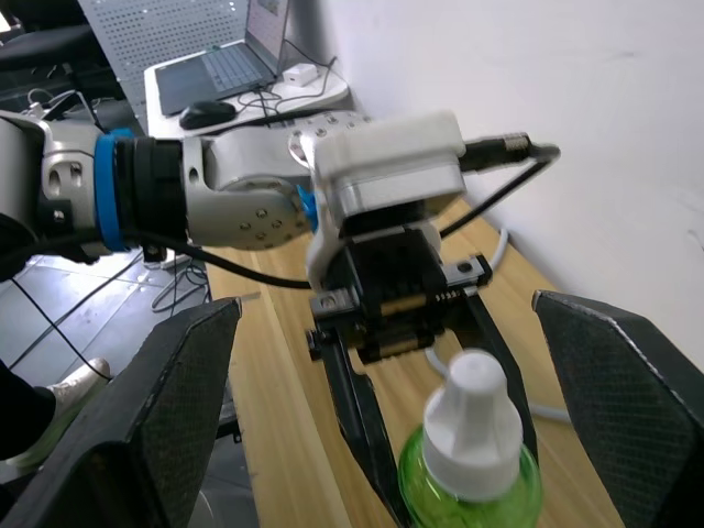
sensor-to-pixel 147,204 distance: 8.4 inches
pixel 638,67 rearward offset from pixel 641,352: 7.8 inches
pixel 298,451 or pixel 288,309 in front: pixel 298,451
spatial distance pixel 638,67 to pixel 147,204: 11.9 inches
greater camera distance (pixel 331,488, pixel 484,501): pixel 331,488
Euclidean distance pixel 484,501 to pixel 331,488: 7.0 inches
